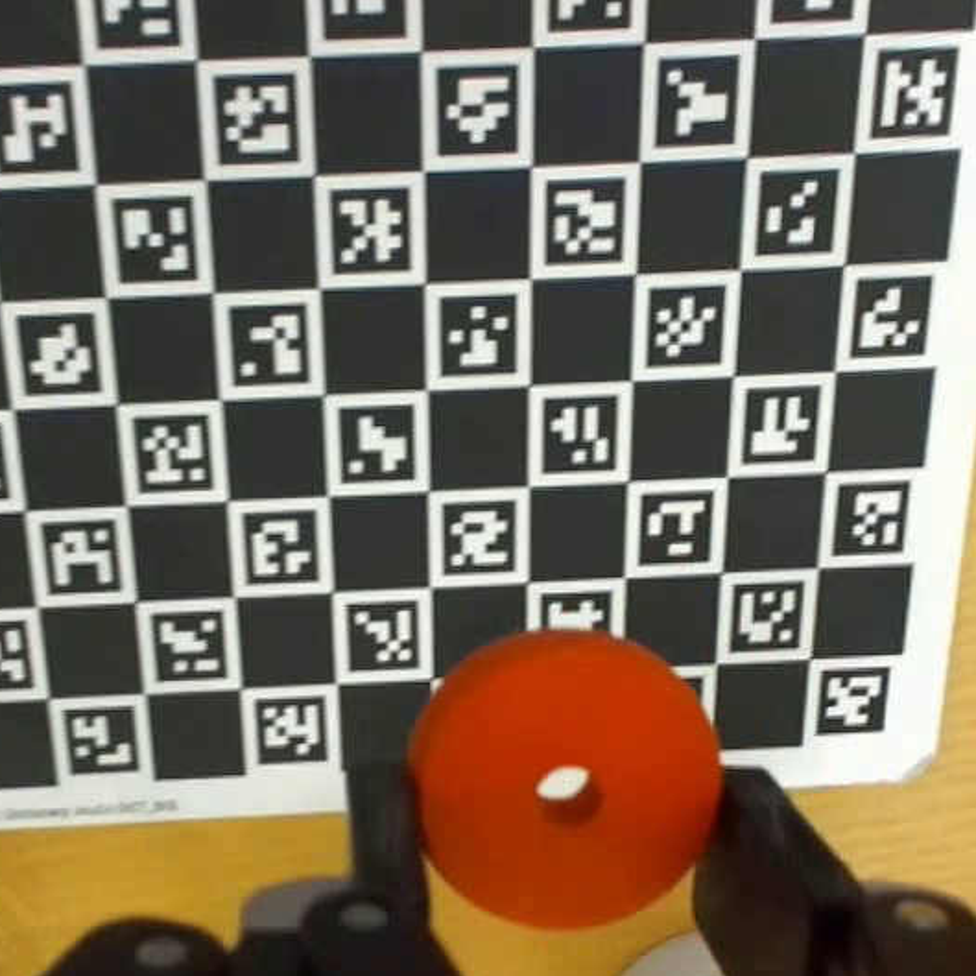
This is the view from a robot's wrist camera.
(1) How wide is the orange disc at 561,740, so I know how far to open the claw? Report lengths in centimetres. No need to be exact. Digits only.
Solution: 4
